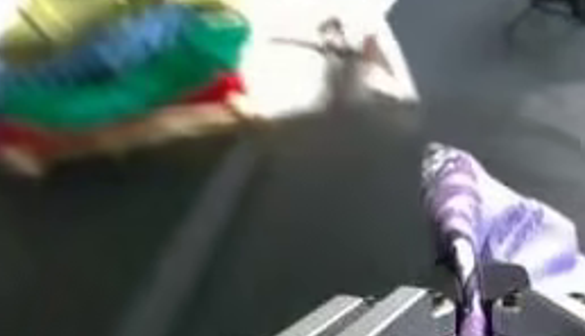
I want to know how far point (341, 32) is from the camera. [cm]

Maybe 88.4 centimetres.

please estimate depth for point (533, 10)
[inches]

About 135.4 inches from the camera.

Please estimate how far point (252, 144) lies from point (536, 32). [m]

Around 2.834 metres, point to point.

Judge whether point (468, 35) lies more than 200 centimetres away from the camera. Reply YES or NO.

YES

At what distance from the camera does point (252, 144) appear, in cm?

Somewhere near 62.1 centimetres.

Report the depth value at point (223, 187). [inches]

That's 22.1 inches.

